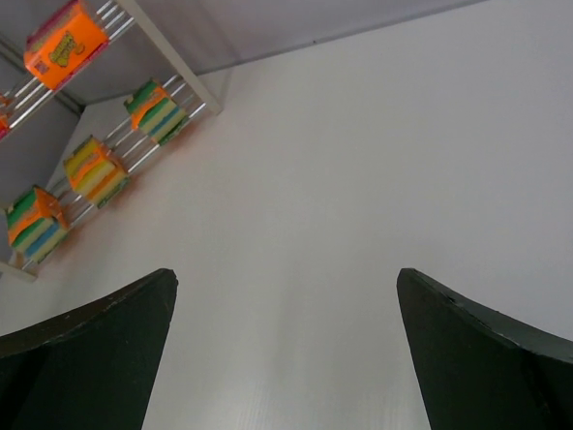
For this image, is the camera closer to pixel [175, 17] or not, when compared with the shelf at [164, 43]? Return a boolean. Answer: False
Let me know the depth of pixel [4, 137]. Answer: 530 millimeters.
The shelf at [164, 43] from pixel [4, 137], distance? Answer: About 258 millimeters apart.
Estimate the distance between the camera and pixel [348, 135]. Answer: About 519 millimeters.
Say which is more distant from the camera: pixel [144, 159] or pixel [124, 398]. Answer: Pixel [144, 159], by depth.
